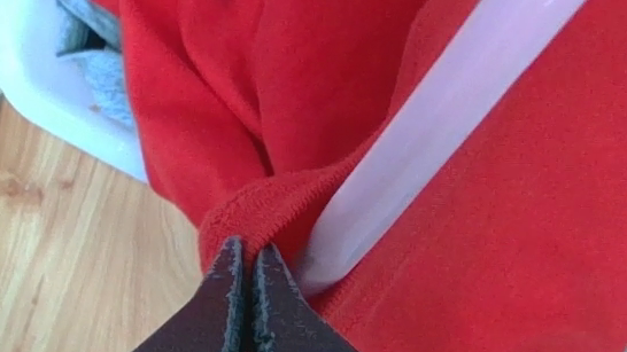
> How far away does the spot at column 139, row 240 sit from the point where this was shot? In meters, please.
0.42 m
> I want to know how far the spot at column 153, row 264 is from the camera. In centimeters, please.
42 cm
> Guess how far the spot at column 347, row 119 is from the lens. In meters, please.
0.25 m
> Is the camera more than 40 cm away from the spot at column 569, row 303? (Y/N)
N
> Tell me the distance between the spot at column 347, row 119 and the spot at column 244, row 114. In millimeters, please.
48 mm
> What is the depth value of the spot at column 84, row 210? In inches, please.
17 in
